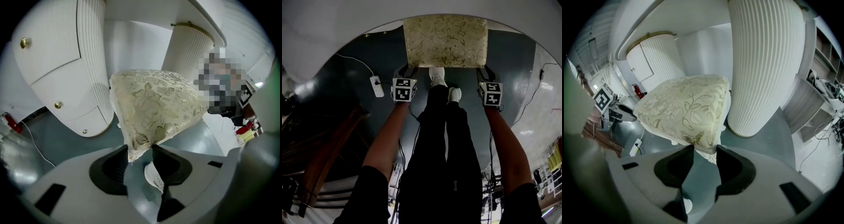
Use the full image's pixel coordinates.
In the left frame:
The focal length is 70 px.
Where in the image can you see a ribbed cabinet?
(94, 65)

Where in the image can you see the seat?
[153, 105]

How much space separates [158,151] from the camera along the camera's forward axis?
0.082 m

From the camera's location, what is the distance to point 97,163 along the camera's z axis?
0.175 feet
